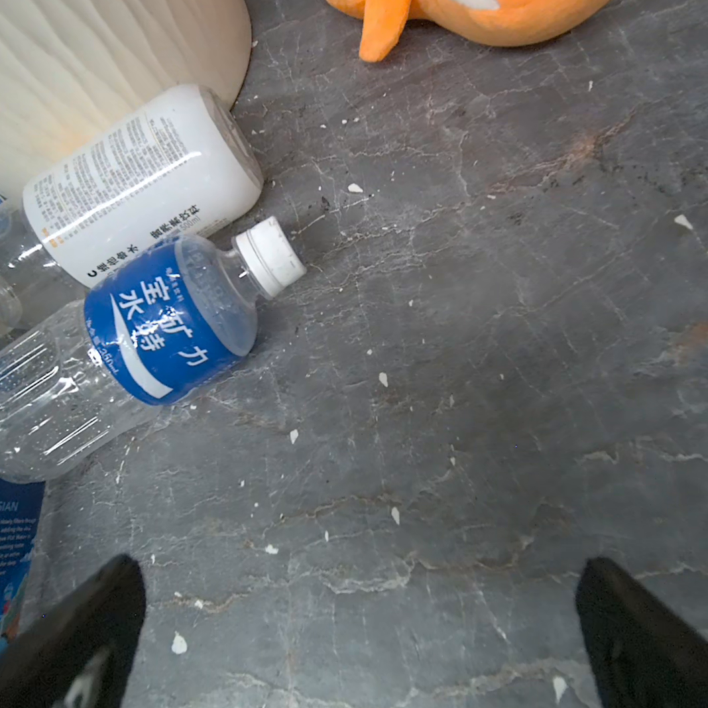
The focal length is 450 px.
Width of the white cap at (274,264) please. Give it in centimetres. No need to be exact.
Approx. 2cm.
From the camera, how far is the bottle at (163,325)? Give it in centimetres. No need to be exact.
Approx. 19cm.
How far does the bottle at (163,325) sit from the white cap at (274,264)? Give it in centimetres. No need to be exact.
Approx. 5cm.
